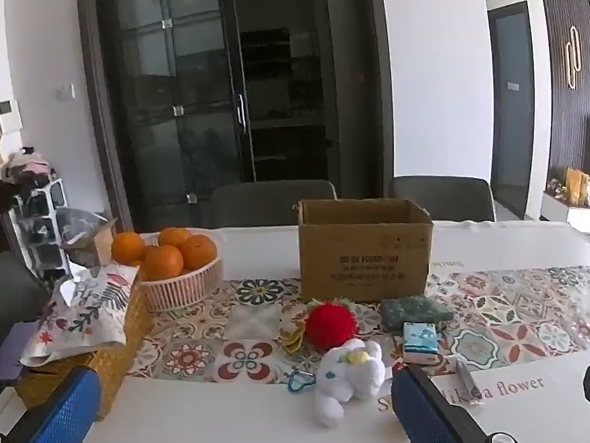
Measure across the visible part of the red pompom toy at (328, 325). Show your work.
True size ≈ 7.7 cm
Edge pixels: (308, 339), (350, 311)
Size in pixels = √((350 - 308)² + (339 - 311)²) = 50 px
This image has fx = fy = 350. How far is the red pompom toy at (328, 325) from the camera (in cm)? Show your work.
Distance from the camera = focal length × true size / size in pixels = 350 × 7.7 / 50 = 53.9 cm
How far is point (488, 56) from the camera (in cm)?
124.7
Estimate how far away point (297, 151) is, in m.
2.047
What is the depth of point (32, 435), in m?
0.072
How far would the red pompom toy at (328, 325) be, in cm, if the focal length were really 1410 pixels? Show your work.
Distance from the camera = focal length × true size / size in pixels = 1410 × 7.7 / 50 = 217.1 cm
